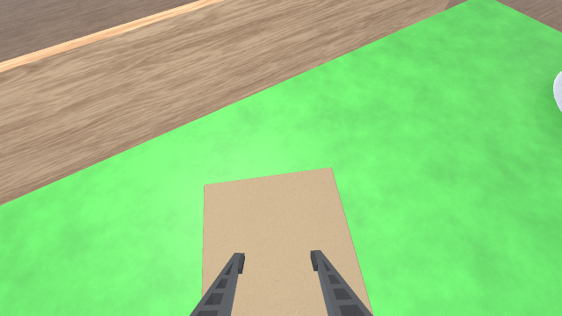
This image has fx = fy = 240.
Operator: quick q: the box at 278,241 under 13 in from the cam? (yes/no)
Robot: yes
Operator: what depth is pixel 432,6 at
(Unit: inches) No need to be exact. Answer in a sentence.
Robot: From where the picture was taken, pixel 432,6 is about 25 in away.
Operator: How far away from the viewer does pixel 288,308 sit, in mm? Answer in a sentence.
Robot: Relative to the camera, pixel 288,308 sits at a depth of 192 mm.
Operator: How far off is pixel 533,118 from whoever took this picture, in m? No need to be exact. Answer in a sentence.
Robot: The distance between the lens and pixel 533,118 is 0.39 m.
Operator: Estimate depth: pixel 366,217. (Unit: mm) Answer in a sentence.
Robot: Pixel 366,217 is at a depth of 314 mm.
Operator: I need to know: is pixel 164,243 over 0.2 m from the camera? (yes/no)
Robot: yes
